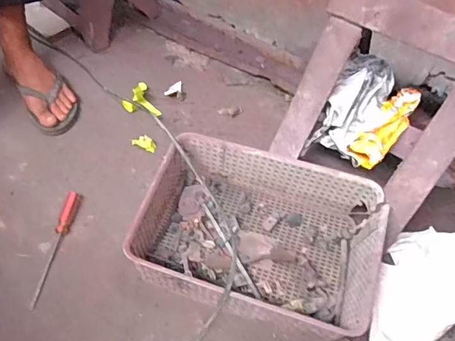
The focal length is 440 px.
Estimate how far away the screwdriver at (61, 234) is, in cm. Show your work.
Edge pixels: (76, 191), (32, 309)
True size across the view ≈ 21.4 cm
Size in the image = sqrt((76 - 32)^2 + (309 - 191)^2) = 126 px
Depth = focal length * true size / size in the image = 440 * 21.4 / 126 = 74.7 cm
